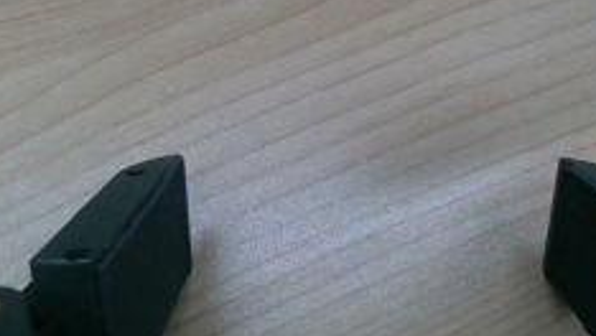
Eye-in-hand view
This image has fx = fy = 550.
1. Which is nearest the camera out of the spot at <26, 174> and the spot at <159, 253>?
The spot at <159, 253>.
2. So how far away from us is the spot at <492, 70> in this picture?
0.128 m.
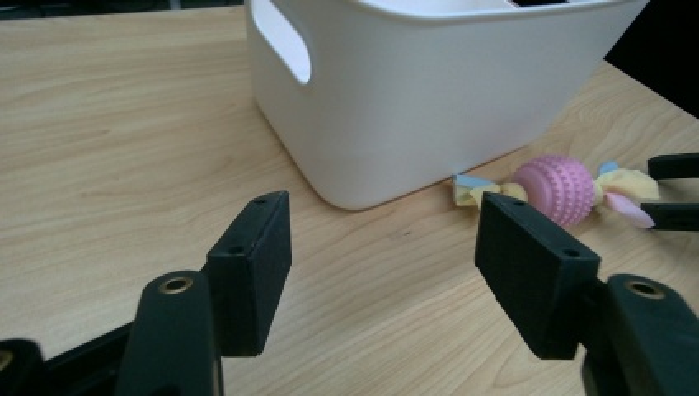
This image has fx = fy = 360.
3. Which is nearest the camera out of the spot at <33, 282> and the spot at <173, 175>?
The spot at <33, 282>.
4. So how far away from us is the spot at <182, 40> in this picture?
0.358 m.
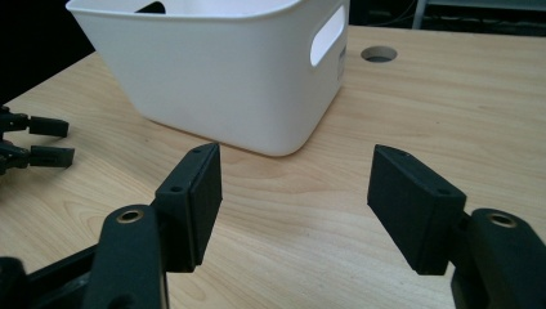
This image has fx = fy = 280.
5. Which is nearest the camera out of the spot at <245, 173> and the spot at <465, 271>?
The spot at <465, 271>.
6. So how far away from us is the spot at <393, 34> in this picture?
0.438 m.
